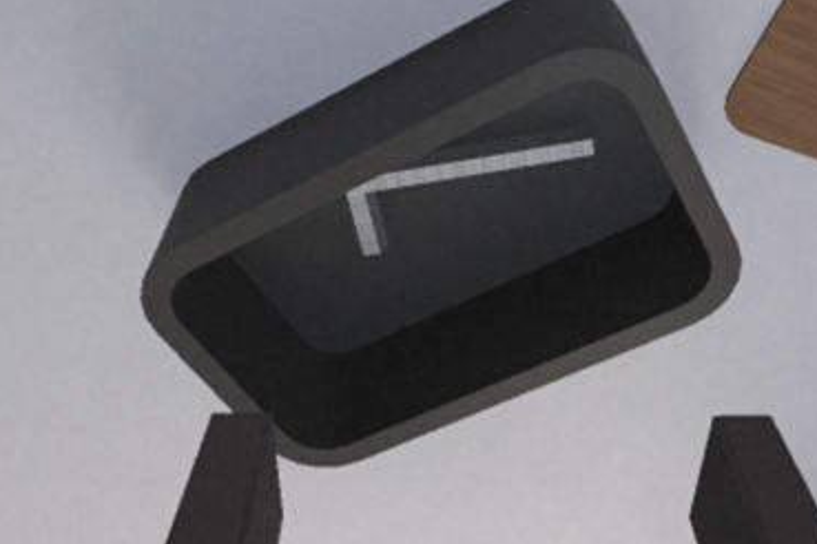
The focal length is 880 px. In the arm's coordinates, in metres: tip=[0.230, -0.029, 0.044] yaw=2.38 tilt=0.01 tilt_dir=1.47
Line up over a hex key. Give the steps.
Hex key: pixel (459, 166)
Where the gripper would land: (467, 172)
Offset right in the image ≈ -0.001 m
Offset up in the image ≈ 0.001 m
Image right, in the arm's axes = (cos(yaw), sin(yaw)) = (cos(2.38), sin(2.38)) = (-0.724, 0.690)
Image up, in the arm's axes = (-sin(yaw), cos(yaw)) = (-0.690, -0.724)
Move = offset right * image right + offset up * image up = -0.001 * (-0.724, 0.690) + 0.001 * (-0.690, -0.724) = (0.000, -0.001) m
Goal = tip + move = (0.230, -0.029) + (0.000, -0.001) = (0.230, -0.030) m
Distance to move = sqrt(0.000^2 + (-0.001)^2) = 0.001 m
Lined up before moving (within 0.02 m)? 0.001 < 0.02, so yes
